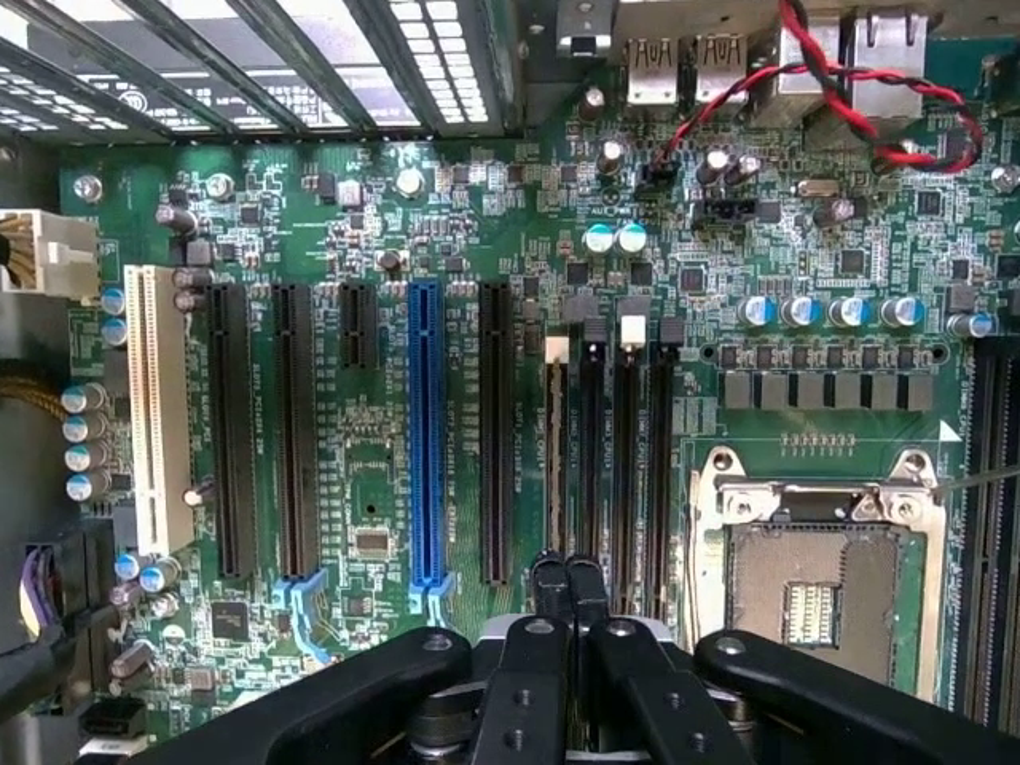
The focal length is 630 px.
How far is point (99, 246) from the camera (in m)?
0.192
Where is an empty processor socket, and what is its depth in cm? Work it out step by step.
Location: (815, 600)
Edges: (729, 589), (894, 605)
Size in the image = √((894 - 729)² + (605 - 589)²) = 166 px
True size ≈ 5.0 cm
Depth = focal length · true size / size in the image = 630 · 5.0 / 166 = 19.0 cm
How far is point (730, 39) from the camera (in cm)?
16.1
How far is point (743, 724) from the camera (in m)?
0.095
